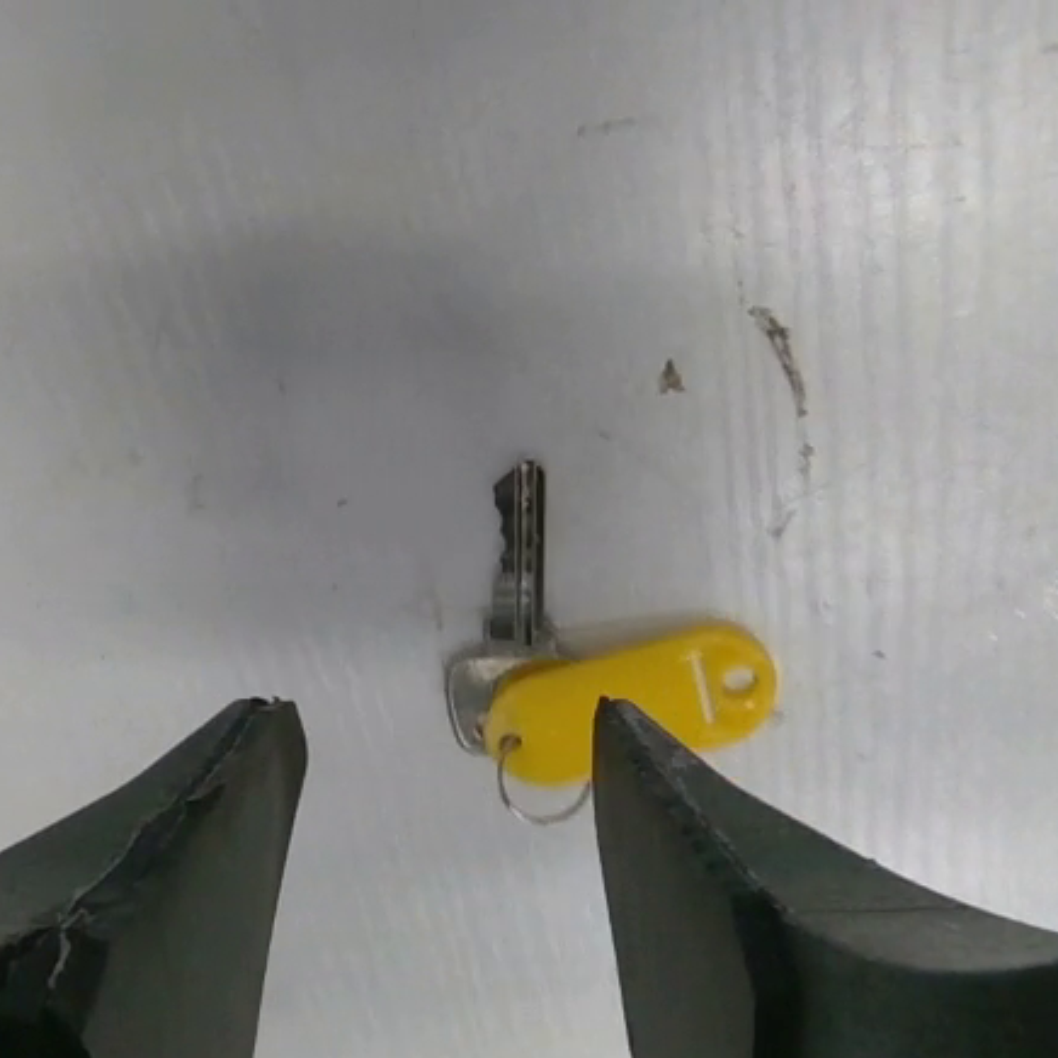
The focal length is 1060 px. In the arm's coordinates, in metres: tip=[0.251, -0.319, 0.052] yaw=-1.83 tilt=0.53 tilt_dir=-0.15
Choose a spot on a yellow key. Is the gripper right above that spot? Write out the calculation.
Yellow key: at (619, 680)
Going straight down, the gripper lands at: (448, 664)
Gap right in the image ≈ 0.027 m
Gap up in the image ≈ 0.001 m
Image right, in the arm's axes = (cos(yaw), sin(yaw)) = (cos(-1.83), sin(-1.83)) = (-0.256, -0.967)
Image up, in the arm's axes = (-sin(yaw), cos(yaw)) = (0.967, -0.256)
Move = gap right * image right + gap up * image up = 0.027 * (-0.256, -0.967) + 0.001 * (0.967, -0.256) = (-0.006, -0.026) m
Target = tip + move = (0.251, -0.319) + (-0.006, -0.026) = (0.245, -0.345) m
Length of the move = sqrt((-0.006)^2 + (-0.026)^2) = 0.027 m
Lined up (within 0.02 m)? 0.027 >= 0.02, so no
